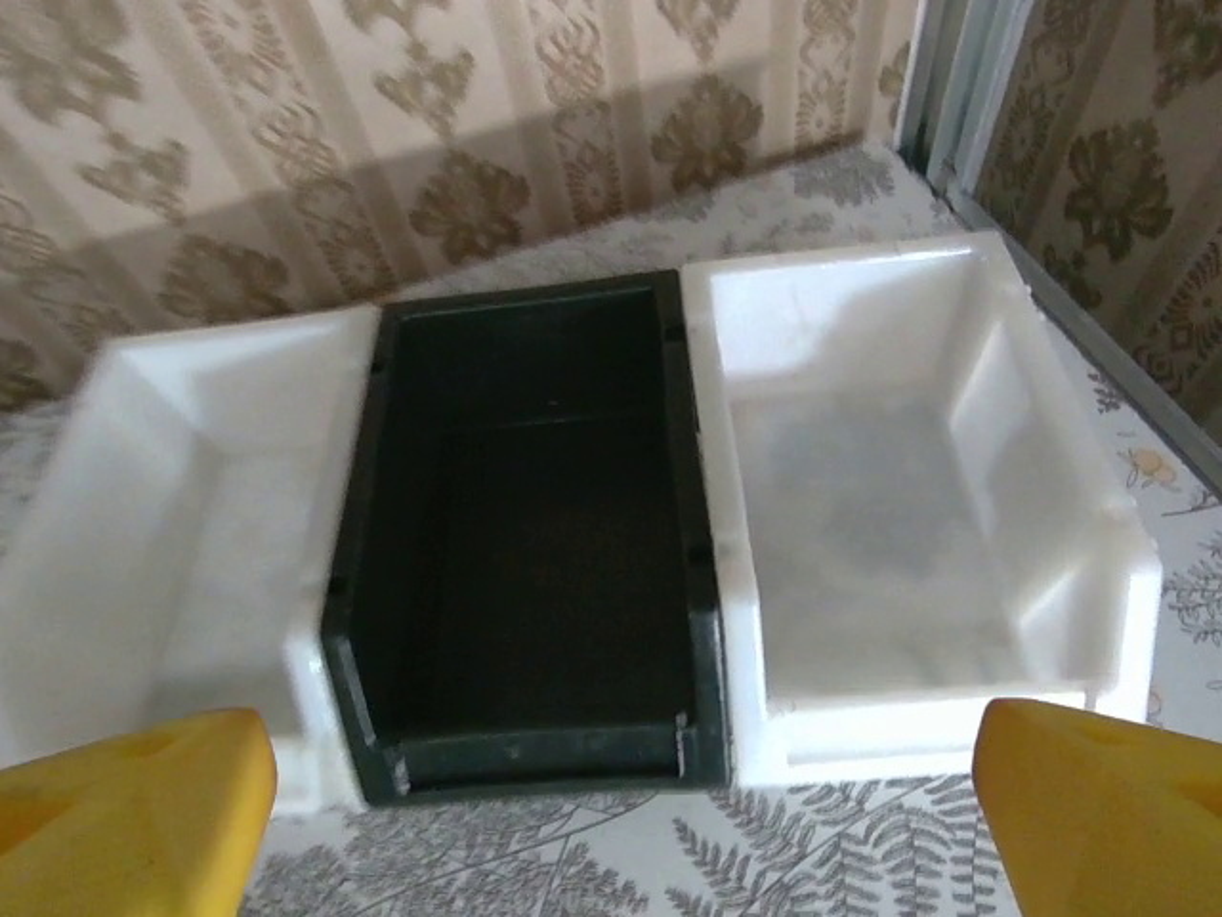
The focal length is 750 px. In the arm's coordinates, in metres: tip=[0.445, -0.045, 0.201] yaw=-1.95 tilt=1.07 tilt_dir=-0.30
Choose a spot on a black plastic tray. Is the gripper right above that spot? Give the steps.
Black plastic tray: pixel (537, 554)
Spot straight below the gripper: (702, 896)
Gap right in the image ≈ -0.058 m
Gap up in the image ≈ 0.127 m
Image right, in the arm's axes = (cos(yaw), sin(yaw)) = (cos(-1.95), sin(-1.95)) = (-0.370, -0.929)
Image up, in the arm's axes = (-sin(yaw), cos(yaw)) = (0.929, -0.370)
Move = gap right · image right + gap up · image up = -0.058 · (-0.370, -0.929) + 0.127 · (0.929, -0.370) = (0.139, 0.007) m
Target = tip + move = (0.445, -0.045) + (0.139, 0.007) = (0.584, -0.038) m
Distance to move = √(0.139² + 0.007²) = 0.139 m
Lined up (within 0.02 m)? 0.139 ≥ 0.02, so no
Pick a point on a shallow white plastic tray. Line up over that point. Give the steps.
Shallow white plastic tray: pixel (182, 516)
Spot straight below the gripper: (702, 896)
Gap right in the image ≈ -0.218 m
Gap up in the image ≈ 0.151 m
Image right, in the arm's axes = (cos(yaw), sin(yaw)) = (cos(-1.95), sin(-1.95)) = (-0.370, -0.929)
Image up, in the arm's axes = (-sin(yaw), cos(yaw)) = (0.929, -0.370)
Move = gap right · image right + gap up · image up = -0.218 · (-0.370, -0.929) + 0.151 · (0.929, -0.370) = (0.221, 0.147) m
Target = tip + move = (0.445, -0.045) + (0.221, 0.147) = (0.666, 0.102) m
Distance to move = √(0.221² + 0.147²) = 0.265 m
Lined up before the move (within 0.02 m)? 0.265 ≥ 0.02, so no
